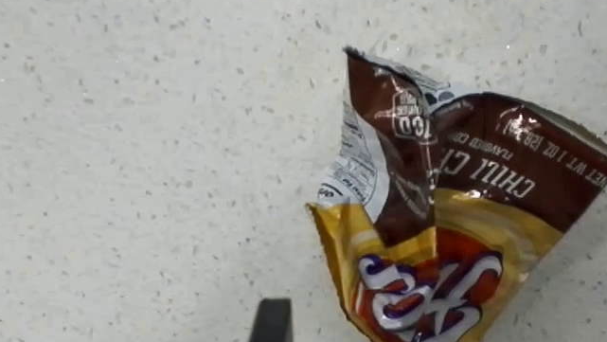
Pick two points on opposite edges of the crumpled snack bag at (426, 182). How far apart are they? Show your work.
True size ~ 9.2 cm
Edge pixels: (339, 300), (494, 93)
Apparent size = sqrt((494 - 339)**2 + (300 - 93)**2) = 259 px
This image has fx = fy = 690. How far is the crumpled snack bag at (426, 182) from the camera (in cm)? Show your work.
Depth = focal length * true size / apparent size = 690 * 9.2 / 259 = 24.5 cm
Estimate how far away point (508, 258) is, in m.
0.28
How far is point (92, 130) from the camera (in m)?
0.30
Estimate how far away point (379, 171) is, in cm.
26.7
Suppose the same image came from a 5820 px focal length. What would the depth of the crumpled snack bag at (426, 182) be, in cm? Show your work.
Depth = focal length * true size / apparent size = 5820 * 9.2 / 259 = 206.7 cm
